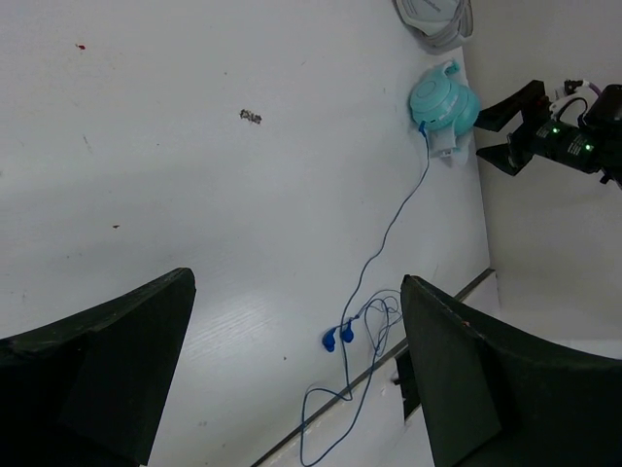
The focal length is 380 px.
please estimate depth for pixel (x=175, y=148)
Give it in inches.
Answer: 14.8 in from the camera.
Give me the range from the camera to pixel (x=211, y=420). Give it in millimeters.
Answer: 405 mm, roughly.
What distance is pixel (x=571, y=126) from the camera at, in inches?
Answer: Approximately 22.6 in.
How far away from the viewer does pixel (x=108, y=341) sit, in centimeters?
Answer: Roughly 8.7 cm from the viewpoint.
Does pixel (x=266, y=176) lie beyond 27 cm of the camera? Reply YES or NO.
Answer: YES
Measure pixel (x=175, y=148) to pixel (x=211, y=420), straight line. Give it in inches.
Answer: Looks like 11.3 in.
